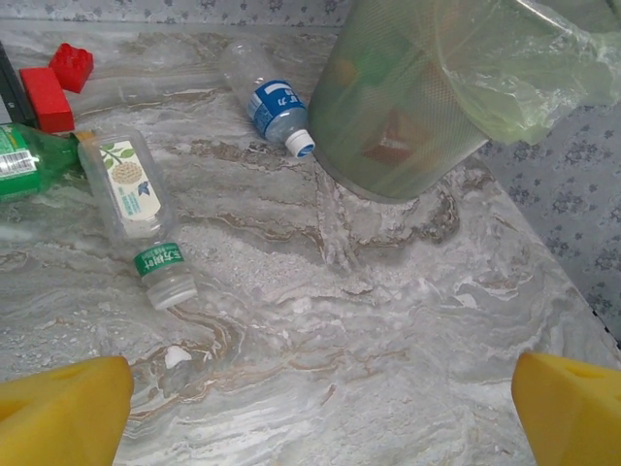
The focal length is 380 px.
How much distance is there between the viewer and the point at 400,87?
37.0 cm

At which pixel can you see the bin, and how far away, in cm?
(408, 107), 37.8 cm

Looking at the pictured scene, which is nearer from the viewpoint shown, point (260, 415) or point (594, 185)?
point (260, 415)

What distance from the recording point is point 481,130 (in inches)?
14.93

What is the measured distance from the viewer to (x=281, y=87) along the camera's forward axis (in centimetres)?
45.7

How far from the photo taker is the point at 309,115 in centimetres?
51.2

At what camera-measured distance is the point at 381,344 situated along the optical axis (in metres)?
0.420

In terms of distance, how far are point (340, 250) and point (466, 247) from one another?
20.9 centimetres

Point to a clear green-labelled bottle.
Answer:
[137, 209]

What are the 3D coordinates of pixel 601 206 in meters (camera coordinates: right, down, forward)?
(0.468, -0.045, 0.616)

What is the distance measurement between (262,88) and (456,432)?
1.458 feet

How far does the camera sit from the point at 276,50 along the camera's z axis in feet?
1.944

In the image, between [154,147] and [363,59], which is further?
[154,147]

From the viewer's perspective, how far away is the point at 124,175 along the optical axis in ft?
1.077

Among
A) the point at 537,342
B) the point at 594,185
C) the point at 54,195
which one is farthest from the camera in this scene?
the point at 594,185

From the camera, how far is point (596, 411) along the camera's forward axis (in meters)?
0.066

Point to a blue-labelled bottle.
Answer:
(270,99)

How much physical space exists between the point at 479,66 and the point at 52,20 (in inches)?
19.46

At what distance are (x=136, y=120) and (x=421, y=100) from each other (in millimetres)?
313

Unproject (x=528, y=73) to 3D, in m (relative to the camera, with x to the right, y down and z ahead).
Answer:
(0.172, -0.129, 0.303)

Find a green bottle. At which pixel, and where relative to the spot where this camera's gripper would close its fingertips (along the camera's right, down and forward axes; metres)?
[29, 160], offset (-0.239, -0.096, 0.220)
